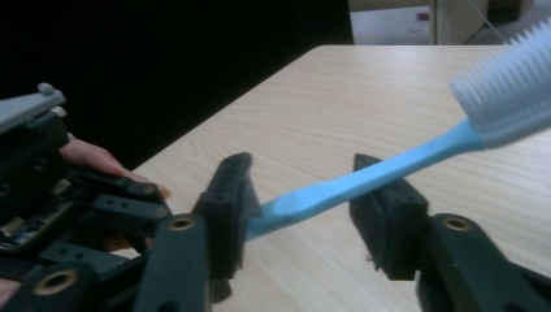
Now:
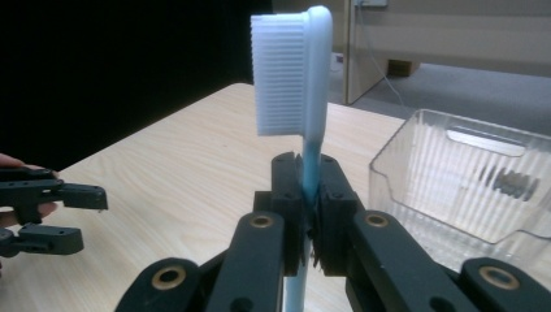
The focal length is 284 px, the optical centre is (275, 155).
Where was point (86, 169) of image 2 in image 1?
[179, 150]
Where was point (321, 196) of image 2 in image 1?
on the gripper
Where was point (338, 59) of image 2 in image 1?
[420, 16]
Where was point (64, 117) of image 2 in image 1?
[155, 110]
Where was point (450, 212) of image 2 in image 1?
out of view
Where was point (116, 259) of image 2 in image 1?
hidden
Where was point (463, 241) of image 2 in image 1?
out of view
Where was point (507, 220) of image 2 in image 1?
out of view
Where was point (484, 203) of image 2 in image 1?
out of view
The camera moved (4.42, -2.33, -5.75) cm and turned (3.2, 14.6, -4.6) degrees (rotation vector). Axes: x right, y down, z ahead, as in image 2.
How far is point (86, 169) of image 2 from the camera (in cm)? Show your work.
Match in image 1: (179, 150)
Lens distortion: small
Without the rotation = (179, 150) rotated by (-3.2, -14.6, 4.6) degrees = (89, 154)
Parallax in y = 154 - 169 = -15 px
Pixels from centre = 154 - 155 = -1 px
Depth = (focal length * move down - pixels from centre * move ahead) / parallax = (284 * (-2.33) - (-1) * (-5.75)) / (-15) = (-661.72 - 5.75) / (-15) = -667.47 / (-15) = 44.5 cm
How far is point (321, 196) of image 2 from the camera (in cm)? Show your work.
Match in image 1: it moves with the camera, so can't triangulate
Estimated depth ≈ 7.8 cm
